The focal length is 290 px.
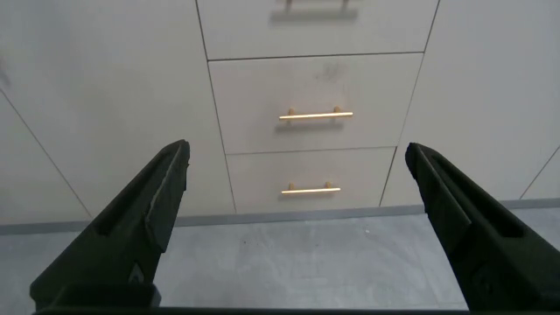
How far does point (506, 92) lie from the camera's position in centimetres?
66.2

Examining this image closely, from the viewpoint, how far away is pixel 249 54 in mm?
570

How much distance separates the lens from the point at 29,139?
2.224ft

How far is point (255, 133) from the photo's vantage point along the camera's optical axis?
27.87 inches

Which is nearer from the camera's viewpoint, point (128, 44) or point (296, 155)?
point (128, 44)

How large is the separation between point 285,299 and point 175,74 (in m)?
0.588

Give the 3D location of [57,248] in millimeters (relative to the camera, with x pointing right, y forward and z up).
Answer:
(-666, 856, -277)

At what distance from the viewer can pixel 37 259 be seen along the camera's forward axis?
83.2 centimetres

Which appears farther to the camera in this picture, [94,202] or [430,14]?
[94,202]

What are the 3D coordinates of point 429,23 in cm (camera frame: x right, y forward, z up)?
(29.0, 54.6, 25.6)

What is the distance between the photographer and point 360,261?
77.7cm

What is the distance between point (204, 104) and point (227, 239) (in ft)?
1.368

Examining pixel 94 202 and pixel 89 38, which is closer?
pixel 89 38

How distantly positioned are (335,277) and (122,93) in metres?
0.677

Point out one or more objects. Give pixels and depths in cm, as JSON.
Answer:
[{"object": "drawers", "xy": [315, 101], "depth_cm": 64.9}]

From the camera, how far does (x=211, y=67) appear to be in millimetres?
584

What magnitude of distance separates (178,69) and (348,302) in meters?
0.666

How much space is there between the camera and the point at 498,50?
1.942 feet
